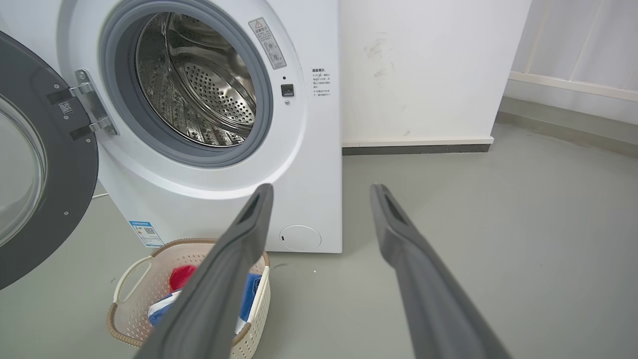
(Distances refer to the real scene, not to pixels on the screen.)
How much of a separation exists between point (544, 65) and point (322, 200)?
5.025ft

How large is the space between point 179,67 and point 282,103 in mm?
573

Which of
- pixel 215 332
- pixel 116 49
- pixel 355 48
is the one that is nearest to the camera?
pixel 215 332

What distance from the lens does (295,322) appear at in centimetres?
58.4

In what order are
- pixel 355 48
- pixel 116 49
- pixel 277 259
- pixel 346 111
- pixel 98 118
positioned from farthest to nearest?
pixel 346 111 → pixel 355 48 → pixel 277 259 → pixel 98 118 → pixel 116 49

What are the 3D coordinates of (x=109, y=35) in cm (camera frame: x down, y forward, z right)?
(-25.8, 43.2, -37.5)

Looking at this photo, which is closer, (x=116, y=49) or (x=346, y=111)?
(x=116, y=49)

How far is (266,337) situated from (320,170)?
40.0 cm

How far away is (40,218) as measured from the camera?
43.9 centimetres

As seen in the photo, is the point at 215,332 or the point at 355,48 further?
the point at 355,48

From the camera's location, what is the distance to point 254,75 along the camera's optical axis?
17.52 inches

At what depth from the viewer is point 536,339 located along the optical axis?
1.656 feet

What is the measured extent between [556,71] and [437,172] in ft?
3.244

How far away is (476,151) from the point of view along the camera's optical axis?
1126mm

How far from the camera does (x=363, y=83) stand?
998 mm

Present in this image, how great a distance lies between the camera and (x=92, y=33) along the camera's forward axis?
1.420 ft

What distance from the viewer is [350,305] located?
0.606 metres

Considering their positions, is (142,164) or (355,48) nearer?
(142,164)

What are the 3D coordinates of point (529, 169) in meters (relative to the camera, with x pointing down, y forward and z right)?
(-0.033, 0.988, 0.873)

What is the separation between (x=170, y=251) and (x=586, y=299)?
1.023 m

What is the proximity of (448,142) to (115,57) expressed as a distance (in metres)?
1.168

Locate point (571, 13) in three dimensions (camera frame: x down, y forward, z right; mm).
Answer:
(-796, 1113, 1243)

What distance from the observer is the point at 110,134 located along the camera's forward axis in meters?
0.545
